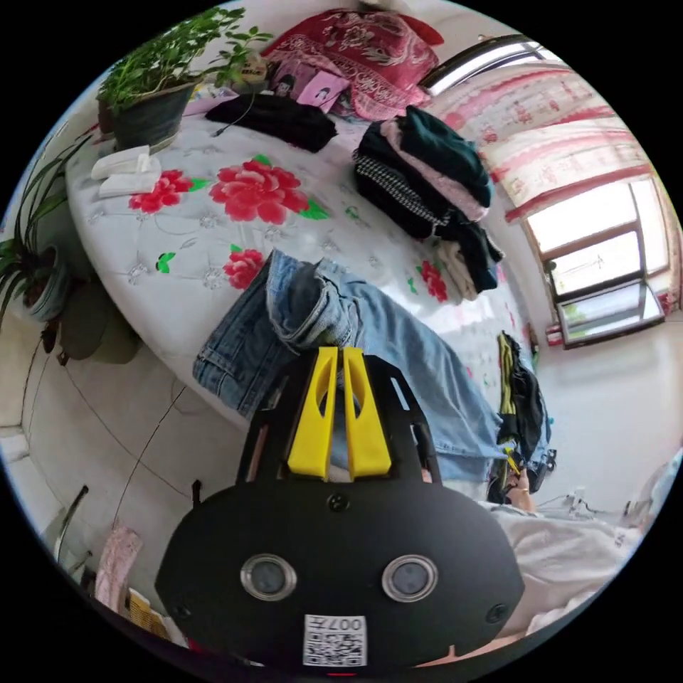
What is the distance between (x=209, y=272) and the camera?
232 millimetres

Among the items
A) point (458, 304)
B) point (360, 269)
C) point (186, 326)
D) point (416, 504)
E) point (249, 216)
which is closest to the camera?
point (416, 504)

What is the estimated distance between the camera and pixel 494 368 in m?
0.781

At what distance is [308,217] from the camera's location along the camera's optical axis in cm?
34.7

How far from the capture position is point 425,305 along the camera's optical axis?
510mm

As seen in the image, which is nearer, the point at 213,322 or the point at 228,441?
the point at 213,322

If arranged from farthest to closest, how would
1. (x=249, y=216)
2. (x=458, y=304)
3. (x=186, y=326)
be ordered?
(x=458, y=304)
(x=249, y=216)
(x=186, y=326)

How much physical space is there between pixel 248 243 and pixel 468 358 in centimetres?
71.1

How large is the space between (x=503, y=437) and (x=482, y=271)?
2.387ft

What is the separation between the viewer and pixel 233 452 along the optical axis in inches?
31.43

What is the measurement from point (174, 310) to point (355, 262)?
33.4 cm

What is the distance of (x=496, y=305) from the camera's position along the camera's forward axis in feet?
3.242

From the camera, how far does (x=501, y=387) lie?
31.89 inches

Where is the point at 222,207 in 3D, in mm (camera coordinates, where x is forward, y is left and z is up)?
(254, 213, 239)

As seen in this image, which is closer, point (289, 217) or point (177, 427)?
point (289, 217)

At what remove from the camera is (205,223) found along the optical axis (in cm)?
23.7

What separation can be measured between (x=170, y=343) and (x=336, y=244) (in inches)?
13.36

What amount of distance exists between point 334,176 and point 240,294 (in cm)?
42.8

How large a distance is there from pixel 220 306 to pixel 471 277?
0.735 metres

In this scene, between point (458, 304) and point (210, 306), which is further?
point (458, 304)

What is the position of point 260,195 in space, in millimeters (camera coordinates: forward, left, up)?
(296, 162, 288)

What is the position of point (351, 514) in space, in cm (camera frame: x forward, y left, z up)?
(4.3, -0.2, -4.6)

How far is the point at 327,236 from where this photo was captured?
1.192 ft
